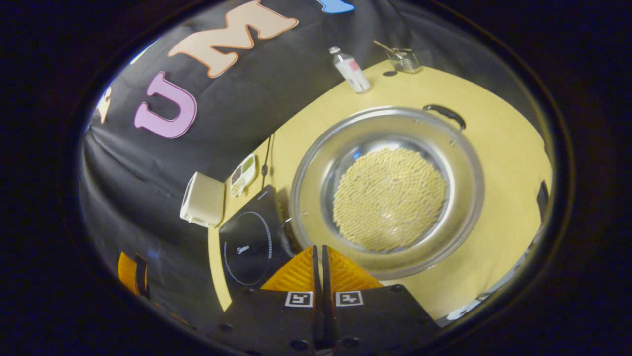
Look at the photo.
The range offset of pixel 190,160 beyond the cooktop located at 247,242 is 7 in.
The z-distance from the camera to pixel 425,161 is 8 in.
Pixel 336,82 has a depth from the camera of 19 in.
The camera's distance to pixel 280,258 comes out to 9 in.
The segment joining pixel 336,82 and the cooktop located at 247,242 has a length of 25 in.
The vector from pixel 442,217 to pixel 425,161 has a length of 4 in.
